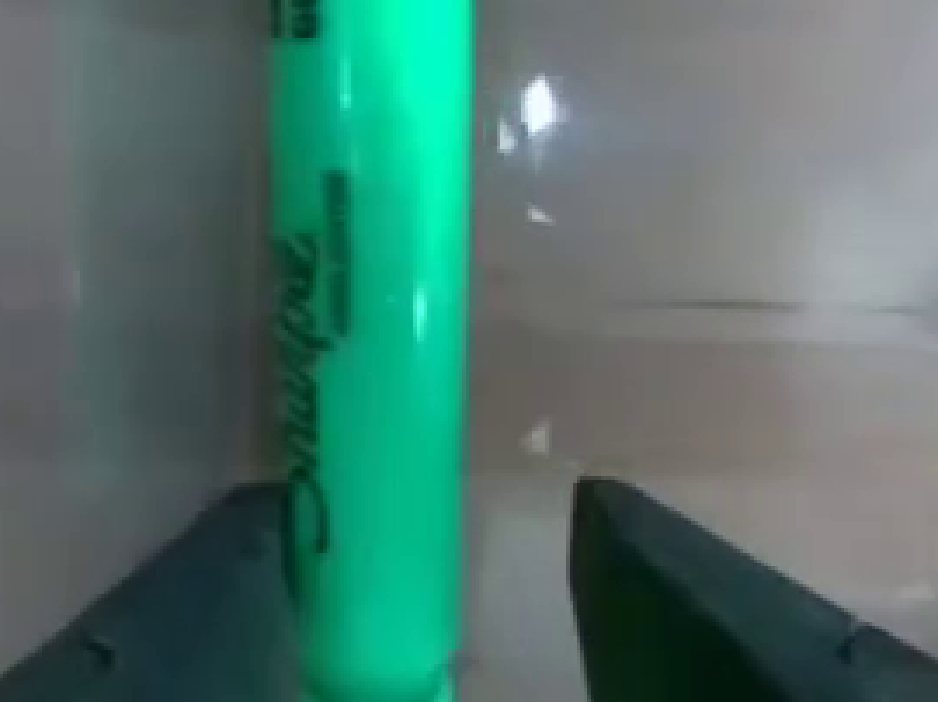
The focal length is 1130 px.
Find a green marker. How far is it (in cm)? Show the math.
Location: (369, 227)
Endpoints: (279, 321), (467, 321)
Apparent size = 467 - 279 = 188 px
Physical size: about 1.6 cm
Depth = focal length * physical size / apparent size = 1130 * 1.6 / 188 = 9.6 cm
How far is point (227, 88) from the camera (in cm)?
10.7
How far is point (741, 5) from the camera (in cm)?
11.9
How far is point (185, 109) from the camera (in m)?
0.106
